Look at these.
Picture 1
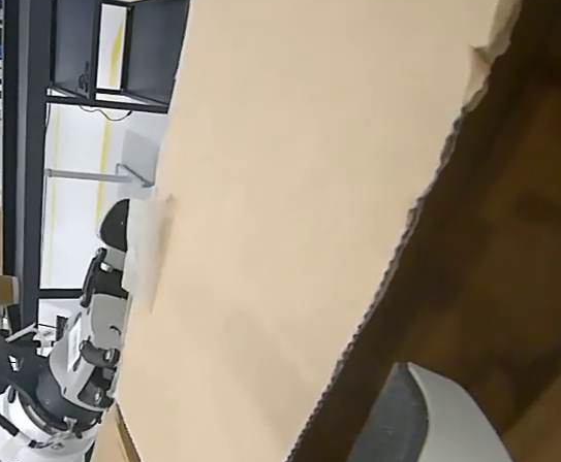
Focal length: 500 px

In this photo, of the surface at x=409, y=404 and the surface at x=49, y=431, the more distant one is the surface at x=49, y=431.
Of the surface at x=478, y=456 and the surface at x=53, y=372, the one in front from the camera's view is the surface at x=478, y=456.
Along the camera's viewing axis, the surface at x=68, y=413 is 310 mm out.
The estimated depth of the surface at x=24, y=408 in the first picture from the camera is 311 mm.
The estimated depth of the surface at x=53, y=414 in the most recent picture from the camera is 311 mm.
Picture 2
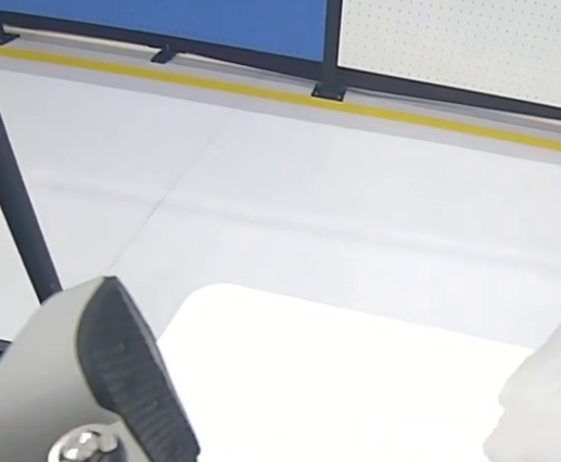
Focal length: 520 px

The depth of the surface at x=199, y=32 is 2412 mm.
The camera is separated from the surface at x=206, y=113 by 2171 mm.
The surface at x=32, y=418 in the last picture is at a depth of 84 mm.
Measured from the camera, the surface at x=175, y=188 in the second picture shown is 1754 mm away.
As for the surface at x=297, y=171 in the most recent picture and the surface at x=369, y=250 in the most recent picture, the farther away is the surface at x=297, y=171 in the most recent picture.
